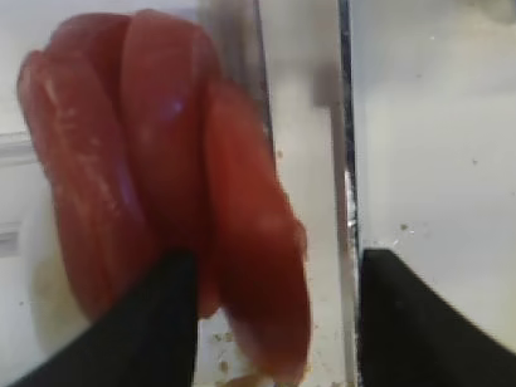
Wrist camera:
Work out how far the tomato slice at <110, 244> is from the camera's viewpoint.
Estimated at 4.7 inches.
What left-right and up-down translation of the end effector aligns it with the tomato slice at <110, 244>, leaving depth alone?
1.3 inches to the left and 0.4 inches up, roughly.
